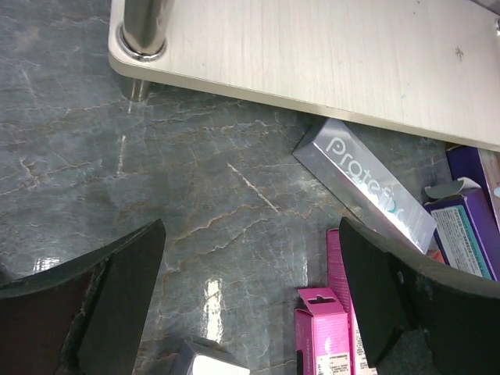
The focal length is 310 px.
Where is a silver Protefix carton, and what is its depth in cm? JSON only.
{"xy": [330, 151], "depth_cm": 28.1}
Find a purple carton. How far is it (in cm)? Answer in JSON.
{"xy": [467, 236], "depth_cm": 34.8}
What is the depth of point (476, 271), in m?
0.351
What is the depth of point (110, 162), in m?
0.234
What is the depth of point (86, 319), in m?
0.082
